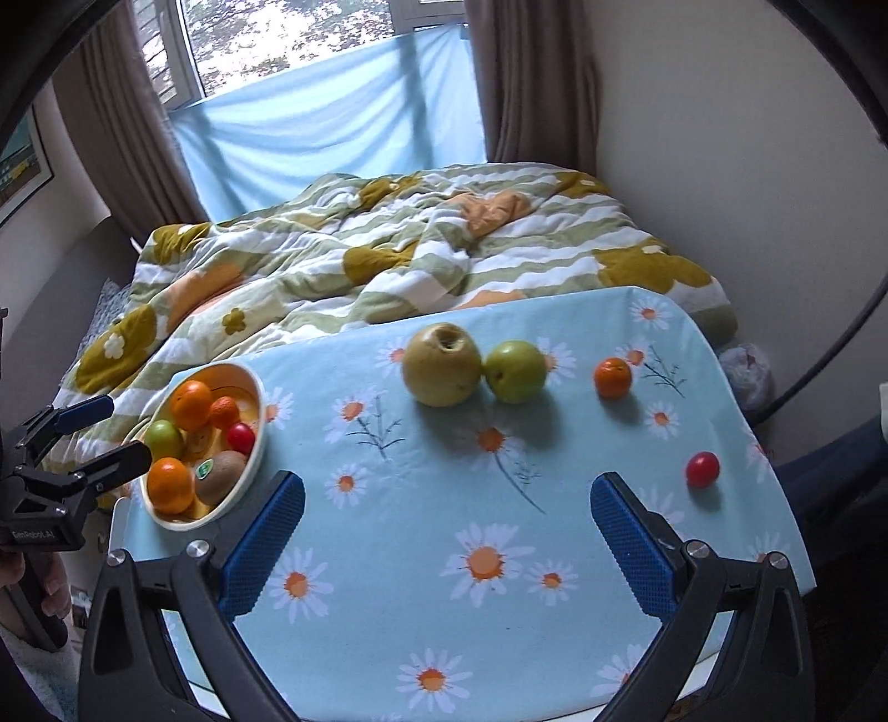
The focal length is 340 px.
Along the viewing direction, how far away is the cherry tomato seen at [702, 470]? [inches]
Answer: Looks like 8.3 inches.
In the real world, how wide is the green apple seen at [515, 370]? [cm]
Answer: roughly 5.3 centimetres
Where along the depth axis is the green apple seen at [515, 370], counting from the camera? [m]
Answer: Depth: 0.267 metres.
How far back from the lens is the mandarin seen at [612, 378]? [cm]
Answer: Depth: 27.0 centimetres.
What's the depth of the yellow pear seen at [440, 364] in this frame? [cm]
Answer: 26.8 centimetres.
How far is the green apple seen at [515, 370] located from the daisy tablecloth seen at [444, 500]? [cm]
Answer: About 11.7 centimetres, straight-line.
